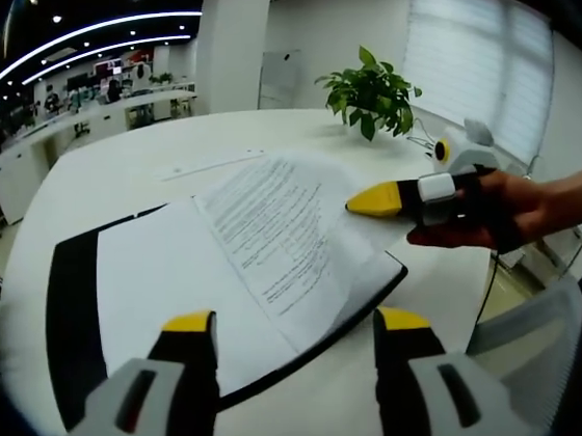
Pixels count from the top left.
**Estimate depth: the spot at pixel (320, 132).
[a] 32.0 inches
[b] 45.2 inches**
[a]

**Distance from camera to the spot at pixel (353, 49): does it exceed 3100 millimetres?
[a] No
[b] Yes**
[a]

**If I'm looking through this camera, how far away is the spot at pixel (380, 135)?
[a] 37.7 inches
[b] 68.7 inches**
[a]

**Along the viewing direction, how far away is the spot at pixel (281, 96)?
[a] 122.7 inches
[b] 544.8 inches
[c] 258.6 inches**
[a]

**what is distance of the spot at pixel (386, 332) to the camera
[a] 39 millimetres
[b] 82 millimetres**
[b]

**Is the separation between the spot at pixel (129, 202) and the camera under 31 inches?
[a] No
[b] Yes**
[b]

